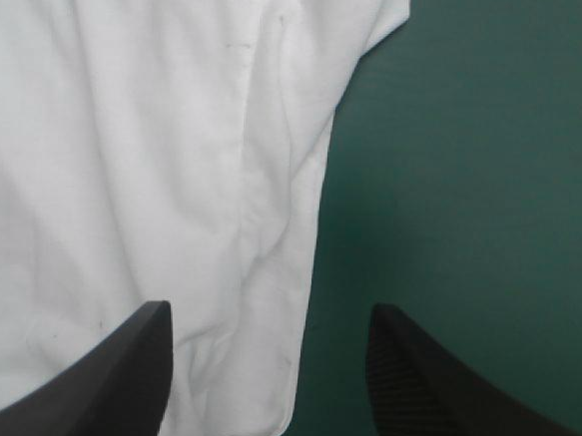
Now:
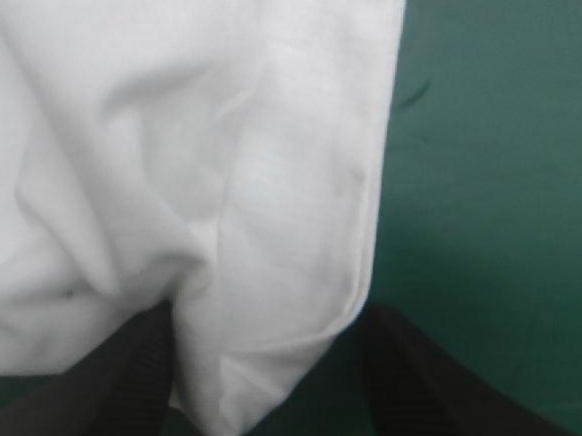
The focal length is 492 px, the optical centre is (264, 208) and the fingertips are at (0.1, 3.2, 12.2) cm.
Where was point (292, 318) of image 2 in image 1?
[255, 427]
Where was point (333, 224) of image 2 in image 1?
[277, 382]
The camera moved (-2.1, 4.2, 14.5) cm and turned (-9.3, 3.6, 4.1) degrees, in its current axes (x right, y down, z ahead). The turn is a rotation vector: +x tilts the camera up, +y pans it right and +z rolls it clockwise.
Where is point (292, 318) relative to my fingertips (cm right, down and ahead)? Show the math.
Same point in image 1: (255, 427)
Lens distortion: small
Without the rotation = (255, 427) rotated by (9.3, -3.6, -4.1) degrees = (237, 339)
Disparity in x = 237 - 292 = -55 px
Pixels from centre = 237 - 264 = -27 px
Depth = (focal length · move right - pixels from centre · move ahead) / disparity = (492 · (-2.1) - (-27) · 14.5) / (-55) = (-1033.2 - (-391.5)) / (-55) = -641.7 / (-55) = 11.7 cm
Right of the camera = (x - centre x) · depth / focal length = (292 - 264) · 11.7 / 492 = 0.7 cm
Down from the camera = (y - centre y) · depth / focal length = (318 - 208) · 11.7 / 492 = 2.6 cm
Offset = (right, down, depth) - fingertips = (0.7, 2.6, 11.7) - (0.1, 3.2, 12.2) = (0.6, -0.6, -0.5) cm
Would closing now pinch that exact spot? yes
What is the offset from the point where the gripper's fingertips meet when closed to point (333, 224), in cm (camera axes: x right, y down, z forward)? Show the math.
Same point in image 1: (277, 382)
Lens distortion: small
Without the rotation = (277, 382) rotated by (9.3, -3.6, -4.1) degrees = (255, 296)
Disparity in x = 255 - 333 = -78 px
Pixels from centre = 255 - 264 = -9 px
Depth = (focal length · move right - pixels from centre · move ahead) / disparity = (492 · (-2.1) - (-9) · 14.5) / (-78) = (-1033.2 - (-130.5)) / (-78) = -902.7 / (-78) = 11.6 cm
Right of the camera = (x - centre x) · depth / focal length = (333 - 264) · 11.6 / 492 = 1.6 cm
Down from the camera = (y - centre y) · depth / focal length = (224 - 208) · 11.6 / 492 = 0.4 cm
Offset = (right, down, depth) - fingertips = (1.6, 0.4, 11.6) - (0.1, 3.2, 12.2) = (1.5, -2.8, -0.6) cm
Would closing now pinch that exact spot? no
